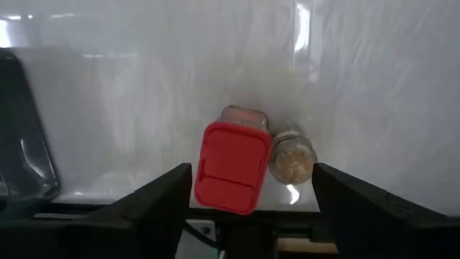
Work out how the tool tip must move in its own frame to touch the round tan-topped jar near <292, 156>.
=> right 1.4 in, down 0.9 in and forward 2.6 in
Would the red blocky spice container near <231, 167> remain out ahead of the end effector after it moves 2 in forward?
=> no
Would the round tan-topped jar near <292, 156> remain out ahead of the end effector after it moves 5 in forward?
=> no
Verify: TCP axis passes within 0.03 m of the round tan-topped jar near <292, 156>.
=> no
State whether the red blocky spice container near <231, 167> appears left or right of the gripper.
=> left
